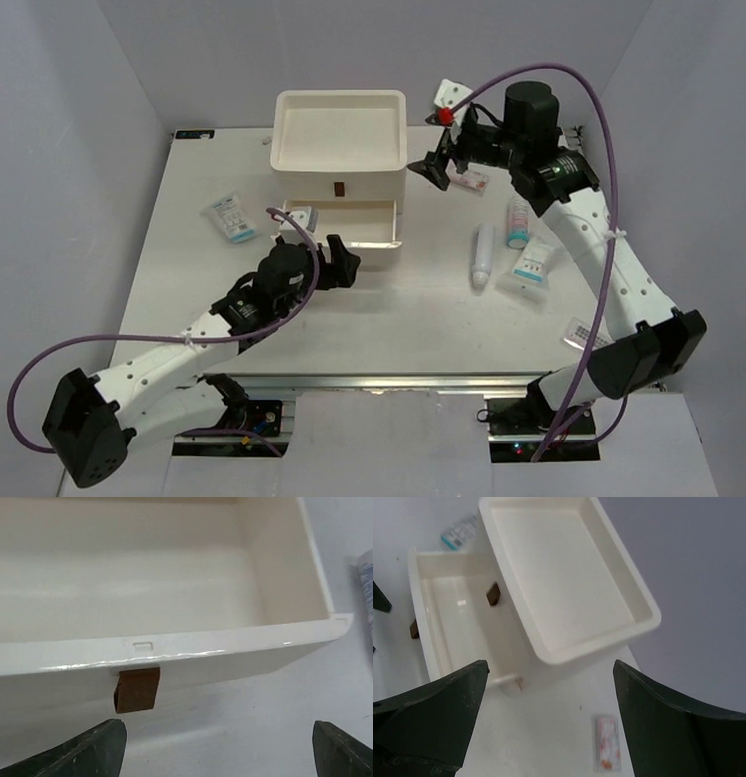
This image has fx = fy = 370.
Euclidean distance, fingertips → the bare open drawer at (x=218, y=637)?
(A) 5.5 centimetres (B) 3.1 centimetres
A
